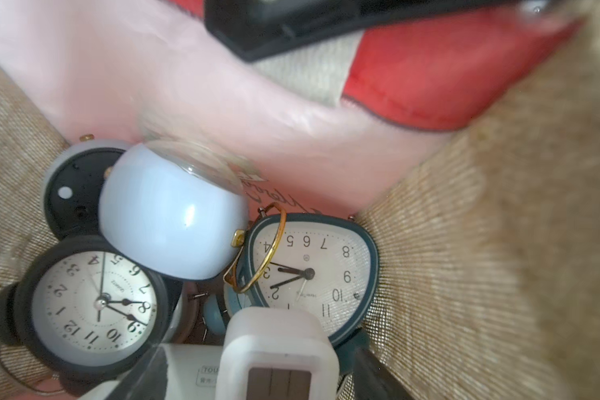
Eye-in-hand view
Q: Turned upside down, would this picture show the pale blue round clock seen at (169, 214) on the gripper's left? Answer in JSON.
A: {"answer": "no"}
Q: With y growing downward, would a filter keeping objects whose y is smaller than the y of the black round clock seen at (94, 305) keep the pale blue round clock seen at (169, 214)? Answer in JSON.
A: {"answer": "yes"}
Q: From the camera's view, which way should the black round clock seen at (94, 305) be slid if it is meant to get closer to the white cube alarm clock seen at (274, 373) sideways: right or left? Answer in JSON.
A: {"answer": "right"}
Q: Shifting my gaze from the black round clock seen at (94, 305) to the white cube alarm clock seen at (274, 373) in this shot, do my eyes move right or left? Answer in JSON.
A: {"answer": "right"}
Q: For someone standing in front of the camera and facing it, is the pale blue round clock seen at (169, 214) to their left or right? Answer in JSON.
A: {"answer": "right"}
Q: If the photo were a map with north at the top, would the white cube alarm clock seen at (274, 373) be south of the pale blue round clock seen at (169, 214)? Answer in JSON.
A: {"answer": "yes"}
